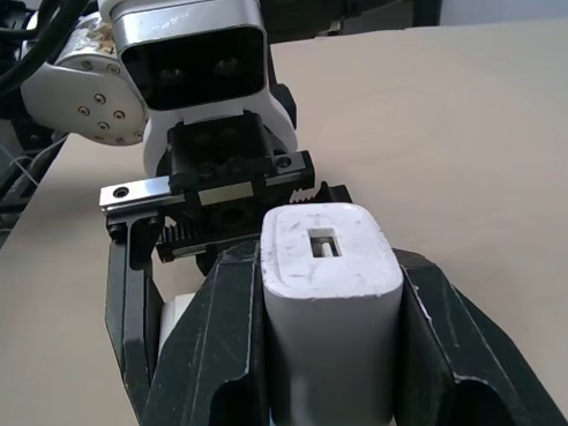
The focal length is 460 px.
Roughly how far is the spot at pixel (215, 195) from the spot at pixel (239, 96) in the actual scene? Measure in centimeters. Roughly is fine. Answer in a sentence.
Between the spot at pixel (215, 195) and the spot at pixel (239, 96), the distance is 3 cm.
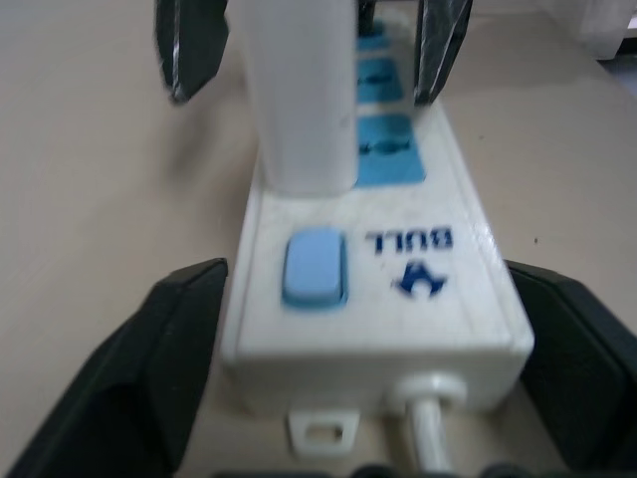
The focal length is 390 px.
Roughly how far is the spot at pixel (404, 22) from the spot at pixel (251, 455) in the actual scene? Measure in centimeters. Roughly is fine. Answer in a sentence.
Between the spot at pixel (404, 22) and the spot at pixel (251, 455), the distance is 16 cm.
